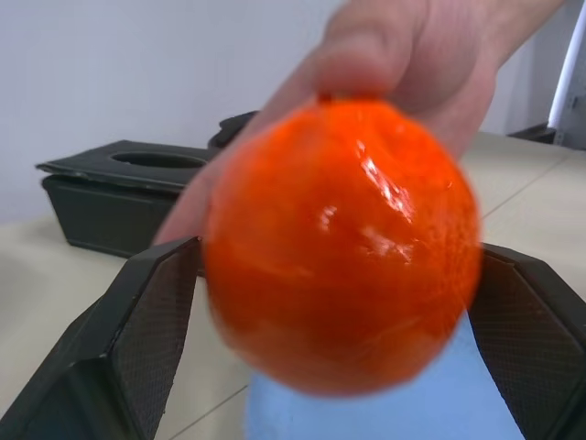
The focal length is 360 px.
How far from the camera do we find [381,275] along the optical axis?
6.8 cm

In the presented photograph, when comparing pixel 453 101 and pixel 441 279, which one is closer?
pixel 441 279

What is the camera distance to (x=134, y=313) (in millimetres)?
63

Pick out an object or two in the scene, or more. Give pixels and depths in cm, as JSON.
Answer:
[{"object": "fruit", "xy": [344, 243], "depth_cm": 6.8}]

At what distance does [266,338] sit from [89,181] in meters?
0.377

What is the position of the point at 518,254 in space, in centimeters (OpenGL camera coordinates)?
(5.1, -0.8, -8.0)

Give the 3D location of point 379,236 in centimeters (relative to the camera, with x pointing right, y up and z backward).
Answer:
(1.6, -0.3, -6.7)

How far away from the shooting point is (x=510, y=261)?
0.251ft

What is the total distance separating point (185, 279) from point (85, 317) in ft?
0.083

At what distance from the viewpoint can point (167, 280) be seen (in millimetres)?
76

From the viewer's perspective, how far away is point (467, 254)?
0.078 metres

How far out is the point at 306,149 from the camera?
0.237 ft

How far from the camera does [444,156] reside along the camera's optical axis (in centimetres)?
8.0

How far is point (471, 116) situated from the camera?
0.507ft

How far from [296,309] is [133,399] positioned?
0.032 m

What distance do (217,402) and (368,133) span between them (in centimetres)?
21.9

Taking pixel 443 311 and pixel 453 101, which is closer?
pixel 443 311

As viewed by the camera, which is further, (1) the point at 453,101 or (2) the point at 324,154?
(1) the point at 453,101
